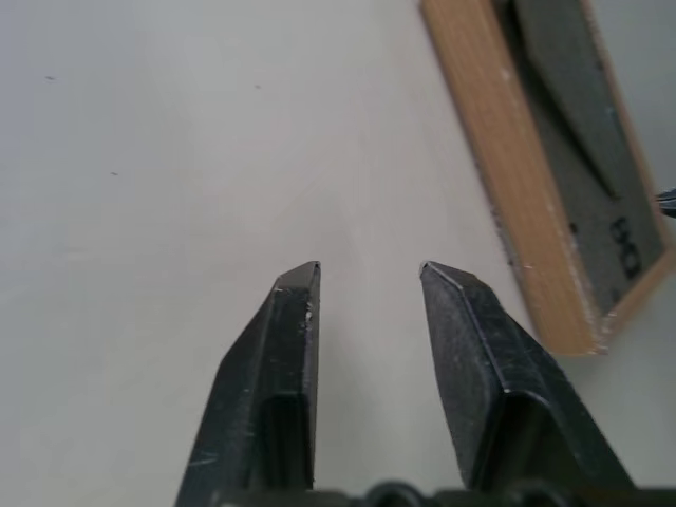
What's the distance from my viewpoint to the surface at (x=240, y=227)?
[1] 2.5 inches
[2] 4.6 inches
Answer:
2
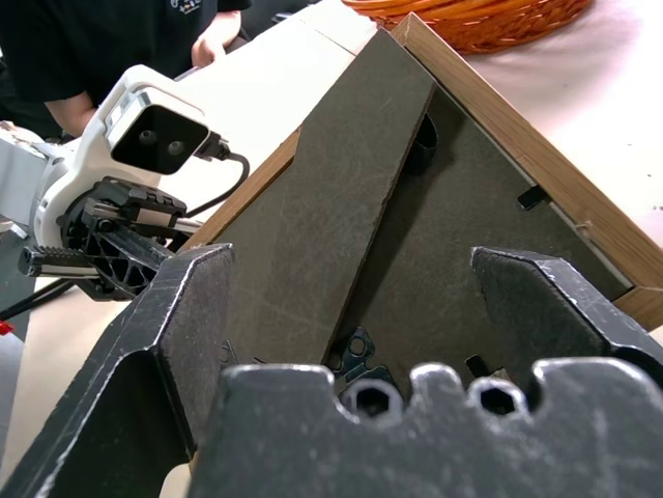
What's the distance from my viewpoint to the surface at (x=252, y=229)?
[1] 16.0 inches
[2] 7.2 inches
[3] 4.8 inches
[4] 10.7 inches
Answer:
2
